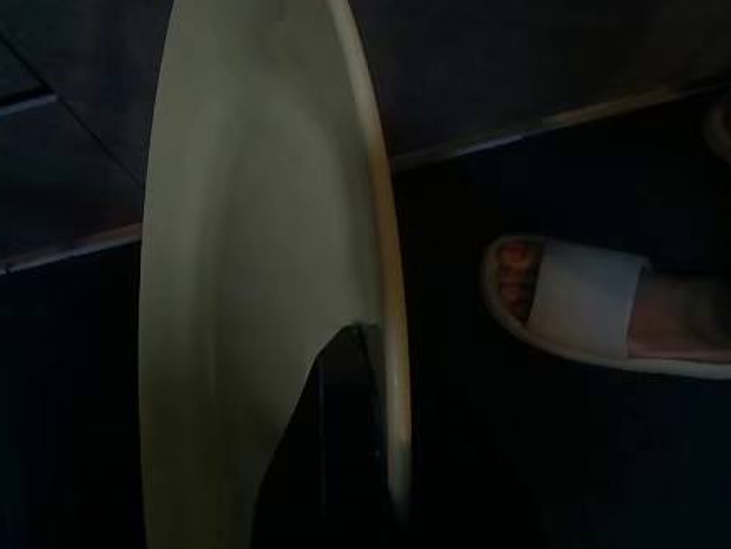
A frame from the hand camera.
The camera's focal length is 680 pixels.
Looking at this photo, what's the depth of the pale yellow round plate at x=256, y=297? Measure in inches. 6.9
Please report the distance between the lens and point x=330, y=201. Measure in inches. 5.0
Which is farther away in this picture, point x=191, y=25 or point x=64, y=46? point x=64, y=46
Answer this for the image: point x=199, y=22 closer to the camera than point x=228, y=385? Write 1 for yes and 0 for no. 1
